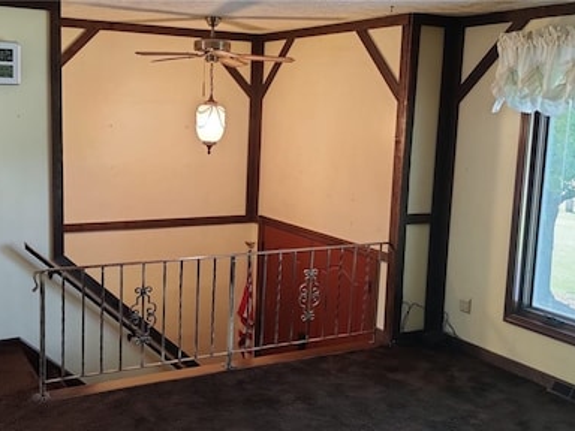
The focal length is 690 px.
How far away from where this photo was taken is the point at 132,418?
358 cm

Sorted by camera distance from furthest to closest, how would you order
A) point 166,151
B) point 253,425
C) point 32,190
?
point 166,151, point 32,190, point 253,425

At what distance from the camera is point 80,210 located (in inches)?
223

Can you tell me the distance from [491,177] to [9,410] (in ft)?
10.8

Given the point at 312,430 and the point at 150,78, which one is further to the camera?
the point at 150,78

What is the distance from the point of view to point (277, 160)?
20.5ft

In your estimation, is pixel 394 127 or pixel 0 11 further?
pixel 394 127

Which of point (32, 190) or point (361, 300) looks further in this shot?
point (361, 300)

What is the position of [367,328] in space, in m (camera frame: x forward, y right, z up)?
(5.27, 0.60, -0.85)

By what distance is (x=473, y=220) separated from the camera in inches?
190

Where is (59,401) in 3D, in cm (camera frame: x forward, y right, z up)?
(368, -125, -102)

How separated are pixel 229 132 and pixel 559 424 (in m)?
3.69

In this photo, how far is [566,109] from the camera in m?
4.06

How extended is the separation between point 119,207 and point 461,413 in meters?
3.30

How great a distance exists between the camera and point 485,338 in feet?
15.7

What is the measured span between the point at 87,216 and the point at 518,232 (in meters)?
3.37

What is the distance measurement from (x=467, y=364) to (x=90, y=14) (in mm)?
3690

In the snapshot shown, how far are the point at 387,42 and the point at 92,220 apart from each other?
2792 mm

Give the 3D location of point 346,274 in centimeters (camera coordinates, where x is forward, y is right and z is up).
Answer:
(550, 46, -47)

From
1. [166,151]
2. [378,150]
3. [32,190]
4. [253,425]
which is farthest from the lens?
[166,151]

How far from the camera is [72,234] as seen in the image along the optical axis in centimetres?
565

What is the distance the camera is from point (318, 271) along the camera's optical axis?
5.77m

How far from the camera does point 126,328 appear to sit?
5.08 metres
